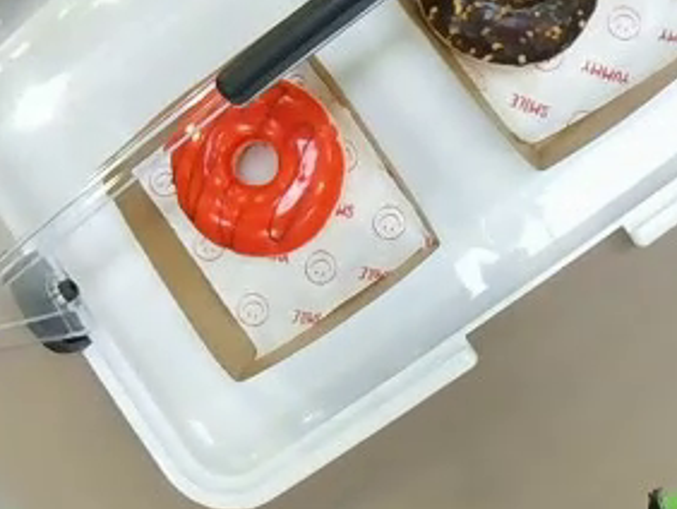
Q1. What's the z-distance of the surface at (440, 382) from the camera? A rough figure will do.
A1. Roughly 440 millimeters.

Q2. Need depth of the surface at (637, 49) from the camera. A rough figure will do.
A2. Roughly 423 millimeters.

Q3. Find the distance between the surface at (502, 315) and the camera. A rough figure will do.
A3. Roughly 458 millimeters.

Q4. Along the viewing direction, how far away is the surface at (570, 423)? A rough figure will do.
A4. Roughly 455 millimeters.

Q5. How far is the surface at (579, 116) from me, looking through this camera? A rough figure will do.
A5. Roughly 433 millimeters.

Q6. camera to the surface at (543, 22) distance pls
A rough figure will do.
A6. Roughly 415 millimeters.

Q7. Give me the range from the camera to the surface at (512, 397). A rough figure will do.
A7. Roughly 460 millimeters.

